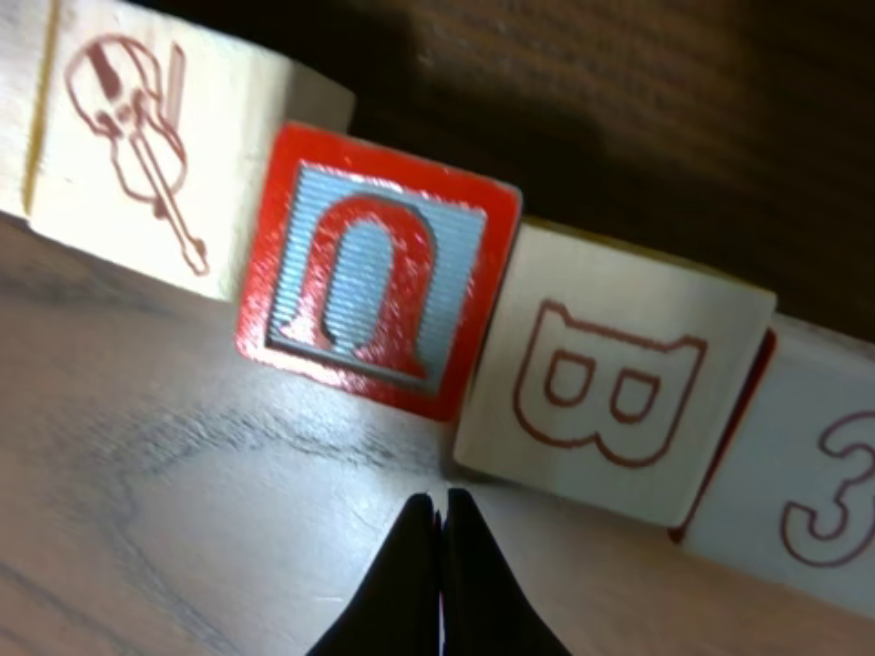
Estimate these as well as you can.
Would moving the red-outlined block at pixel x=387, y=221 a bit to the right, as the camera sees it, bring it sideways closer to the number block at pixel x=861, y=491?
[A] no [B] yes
[B] yes

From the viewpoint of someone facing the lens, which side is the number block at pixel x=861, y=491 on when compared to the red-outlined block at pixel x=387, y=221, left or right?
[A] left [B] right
[A] left

